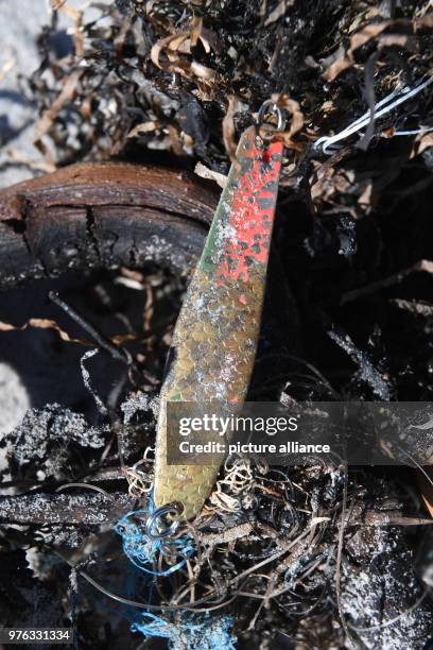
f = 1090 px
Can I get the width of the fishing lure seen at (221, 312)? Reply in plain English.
1.7 cm or so.
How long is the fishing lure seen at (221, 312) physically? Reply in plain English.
Maybe 9.4 cm.
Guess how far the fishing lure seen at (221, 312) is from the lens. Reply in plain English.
It's 23.4 cm away.
